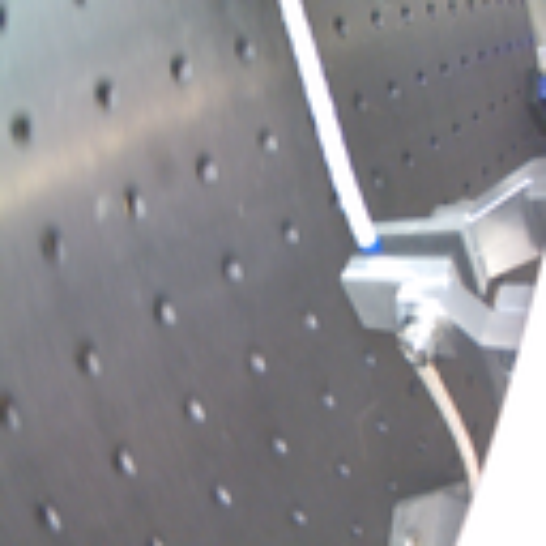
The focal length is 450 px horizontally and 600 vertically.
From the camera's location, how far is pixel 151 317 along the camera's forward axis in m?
0.122

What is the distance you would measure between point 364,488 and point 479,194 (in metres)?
0.139

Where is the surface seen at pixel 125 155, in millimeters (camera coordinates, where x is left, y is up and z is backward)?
(39, 24, -117)

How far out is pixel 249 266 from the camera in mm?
141

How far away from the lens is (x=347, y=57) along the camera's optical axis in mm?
169

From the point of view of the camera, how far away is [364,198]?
173 millimetres

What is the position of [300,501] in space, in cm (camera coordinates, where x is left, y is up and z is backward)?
(-1.1, -6.2, -15.3)

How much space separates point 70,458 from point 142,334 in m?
0.033

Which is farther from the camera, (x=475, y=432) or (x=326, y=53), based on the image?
(x=475, y=432)

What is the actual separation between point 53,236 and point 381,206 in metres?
0.125

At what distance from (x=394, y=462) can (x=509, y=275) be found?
0.135 m

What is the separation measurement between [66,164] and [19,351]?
38 mm

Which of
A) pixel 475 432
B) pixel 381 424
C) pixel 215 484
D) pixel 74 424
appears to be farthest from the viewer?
pixel 475 432

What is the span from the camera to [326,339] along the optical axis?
0.526 feet

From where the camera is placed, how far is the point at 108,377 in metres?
0.114

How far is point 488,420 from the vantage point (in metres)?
0.239

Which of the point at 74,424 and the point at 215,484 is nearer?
the point at 74,424

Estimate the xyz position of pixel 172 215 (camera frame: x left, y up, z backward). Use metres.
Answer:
(0.028, 0.012, -0.126)

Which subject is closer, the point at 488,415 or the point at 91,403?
the point at 91,403

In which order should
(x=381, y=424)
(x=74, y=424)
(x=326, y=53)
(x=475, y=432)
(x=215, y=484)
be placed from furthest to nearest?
(x=475, y=432) → (x=381, y=424) → (x=326, y=53) → (x=215, y=484) → (x=74, y=424)

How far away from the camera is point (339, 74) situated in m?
0.165

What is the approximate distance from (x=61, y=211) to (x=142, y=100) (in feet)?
0.108

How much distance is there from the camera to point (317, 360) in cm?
15.8
